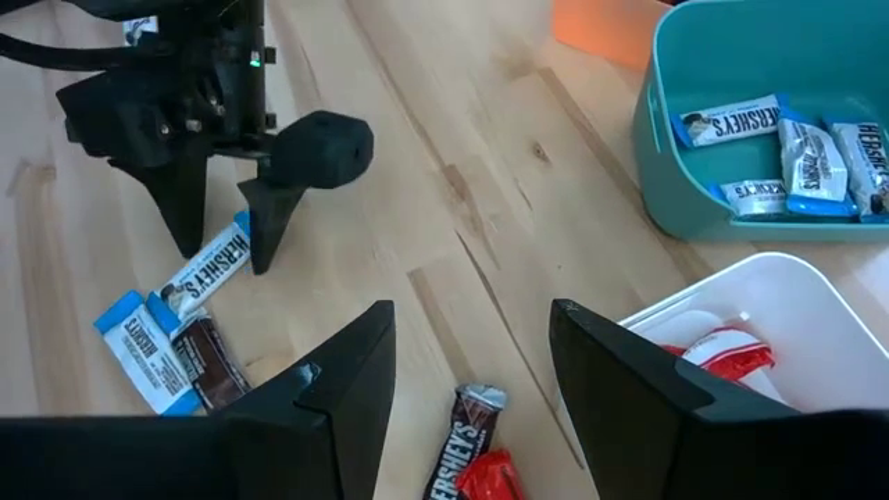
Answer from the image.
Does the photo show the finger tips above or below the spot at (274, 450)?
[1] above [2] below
[1]
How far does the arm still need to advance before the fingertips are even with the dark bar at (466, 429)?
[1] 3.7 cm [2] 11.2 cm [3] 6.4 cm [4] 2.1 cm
[2]
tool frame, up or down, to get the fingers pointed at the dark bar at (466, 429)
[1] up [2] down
[2]
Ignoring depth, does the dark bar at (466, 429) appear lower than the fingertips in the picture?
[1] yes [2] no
[1]
